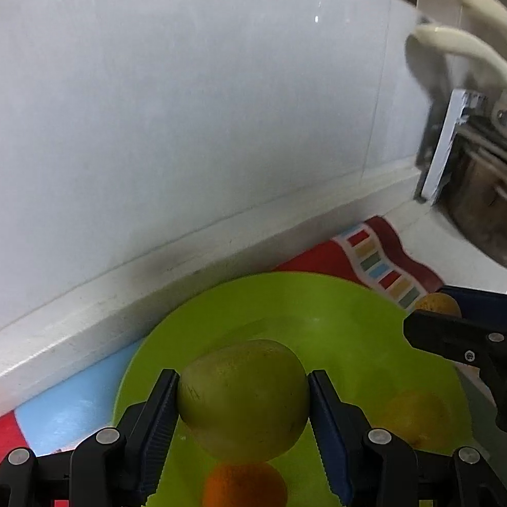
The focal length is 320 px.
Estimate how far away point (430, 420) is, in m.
0.126
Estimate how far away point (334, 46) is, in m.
0.162
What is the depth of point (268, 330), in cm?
21.5
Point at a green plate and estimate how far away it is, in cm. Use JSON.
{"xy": [339, 326], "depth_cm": 21.6}
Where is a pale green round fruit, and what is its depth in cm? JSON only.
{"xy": [245, 396], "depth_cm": 9.3}
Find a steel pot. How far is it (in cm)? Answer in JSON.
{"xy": [504, 203], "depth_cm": 24.4}
